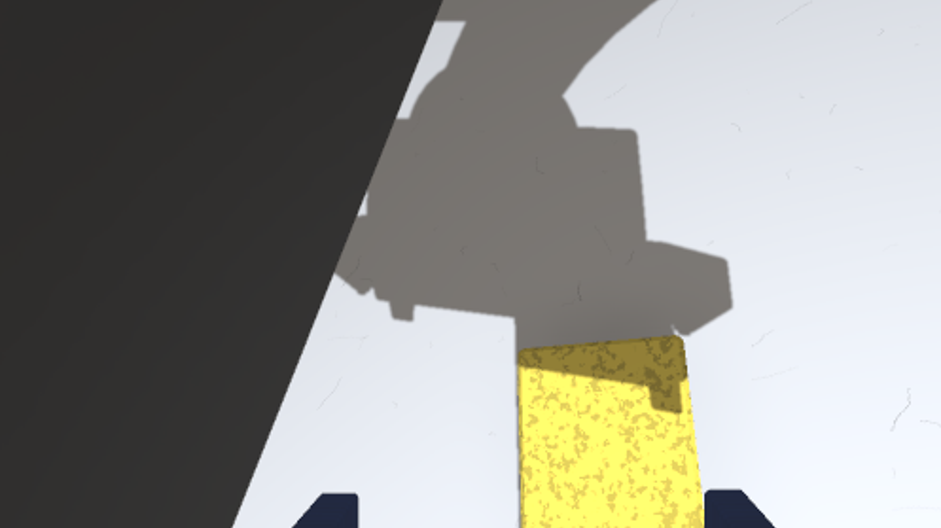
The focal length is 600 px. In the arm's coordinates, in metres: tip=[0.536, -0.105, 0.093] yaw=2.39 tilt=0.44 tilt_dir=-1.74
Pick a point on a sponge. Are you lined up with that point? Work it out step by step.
Sponge: at (610, 466)
Where the gripper would land: (578, 509)
Offset right in the image ≈ 0.013 m
Offset up in the image ≈ 0.015 m
Image right, in the arm's axes = (cos(yaw), sin(yaw)) = (cos(2.39), sin(2.39)) = (-0.731, 0.683)
Image up, in the arm's axes = (-sin(yaw), cos(yaw)) = (-0.683, -0.731)
Move = offset right × image right + offset up × image up = 0.013 × (-0.731, 0.683) + 0.015 × (-0.683, -0.731) = (-0.020, -0.002) m
Goal = tip + move = (0.536, -0.105) + (-0.020, -0.002) = (0.516, -0.107) m
Length of the move = √((-0.020)² + (-0.002)²) = 0.02010 m
Lined up (within 0.02 m)? 0.02010 ≥ 0.02, so no
